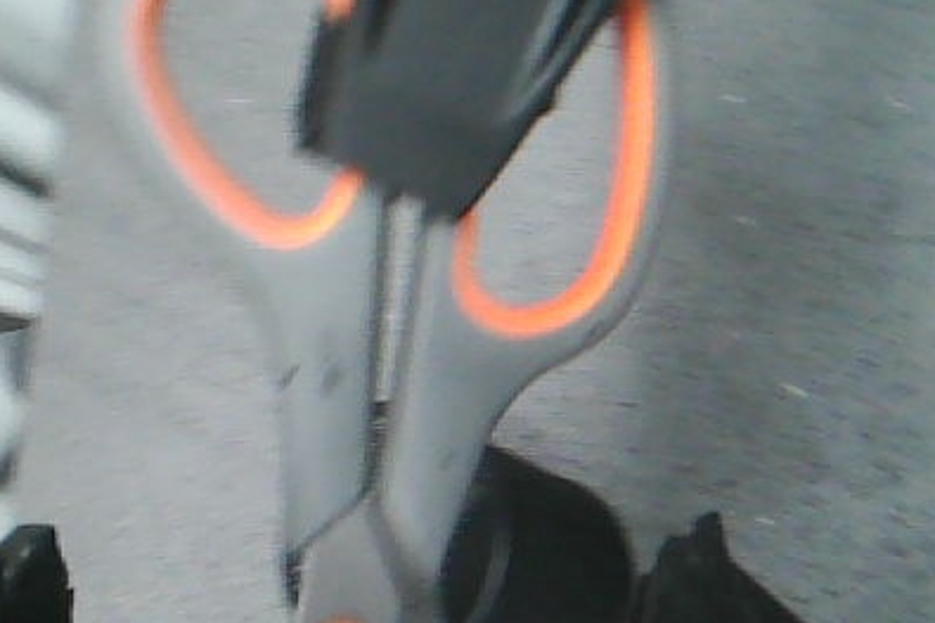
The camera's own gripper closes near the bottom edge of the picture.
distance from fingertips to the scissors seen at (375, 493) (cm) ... 4.2
